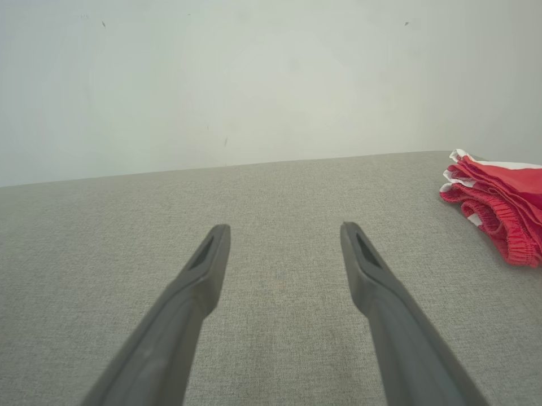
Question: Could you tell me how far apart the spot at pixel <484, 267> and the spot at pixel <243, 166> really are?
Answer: 37.3 cm.

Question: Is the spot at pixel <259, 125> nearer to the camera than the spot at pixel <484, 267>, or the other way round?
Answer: The spot at pixel <484, 267>.

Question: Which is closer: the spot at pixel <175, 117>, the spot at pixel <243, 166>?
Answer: The spot at pixel <243, 166>.

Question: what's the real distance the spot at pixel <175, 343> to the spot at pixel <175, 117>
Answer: 62.7 cm.

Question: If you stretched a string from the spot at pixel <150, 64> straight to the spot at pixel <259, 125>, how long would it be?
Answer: 24.1 cm.

